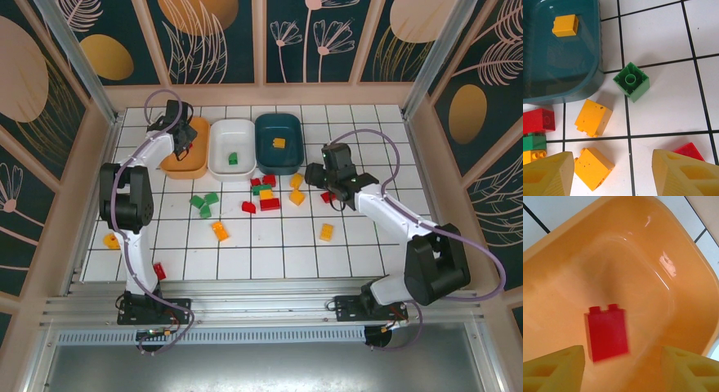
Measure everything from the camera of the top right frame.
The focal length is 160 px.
Sideways adjustment for the crowded square yellow brick @ <593, 162>?
A. left 2.0 cm
B. right 2.0 cm
A.
Say whether I should move up or down, in my camera's view, to point at the crowded square yellow brick @ <593, 162>.
A. down
B. up
A.
Robot self-check: advance 3 cm in gripper direction; still short of the crowded square yellow brick @ <593, 162>?
A. Yes
B. No
A.
